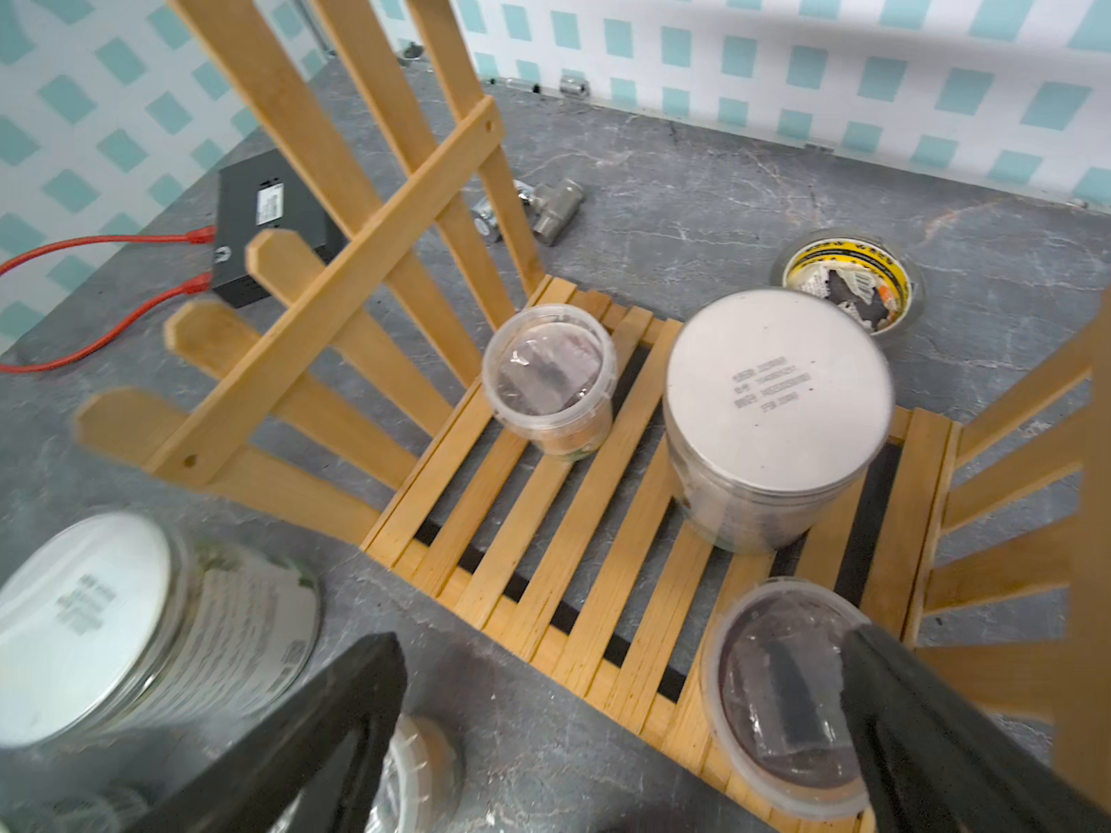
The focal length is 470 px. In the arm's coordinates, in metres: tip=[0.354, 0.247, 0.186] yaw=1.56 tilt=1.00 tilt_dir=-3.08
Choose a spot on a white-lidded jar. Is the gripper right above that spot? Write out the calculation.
White-lidded jar: pixel (141, 629)
Spot straight below the gripper: (657, 687)
Gap right in the image ~ -0.206 m
Gap up in the image ~ 0.015 m
Image right, in the arm's axes = (cos(yaw), sin(yaw)) = (cos(1.56), sin(1.56)) = (0.011, 1.000)
Image up, in the arm's axes = (-sin(yaw), cos(yaw)) = (-1.000, 0.011)
Move = gap right * image right + gap up * image up = -0.206 * (0.011, 1.000) + 0.015 * (-1.000, 0.011) = (-0.017, -0.206) m
New position = tip + move = (0.354, 0.247) + (-0.017, -0.206) = (0.337, 0.041) m
Length of the move = sqrt((-0.017)**2 + (-0.206)**2) = 0.207 m
Lined up (within 0.02 m)? 0.207 >= 0.02, so no
